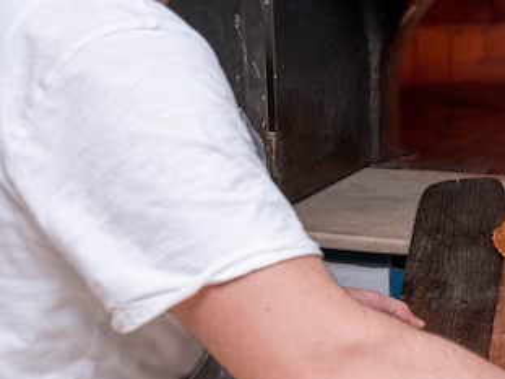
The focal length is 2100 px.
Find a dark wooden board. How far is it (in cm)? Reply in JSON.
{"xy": [457, 261], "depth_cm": 268.8}
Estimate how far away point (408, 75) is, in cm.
368.3
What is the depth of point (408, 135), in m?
3.697
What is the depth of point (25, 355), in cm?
196.9
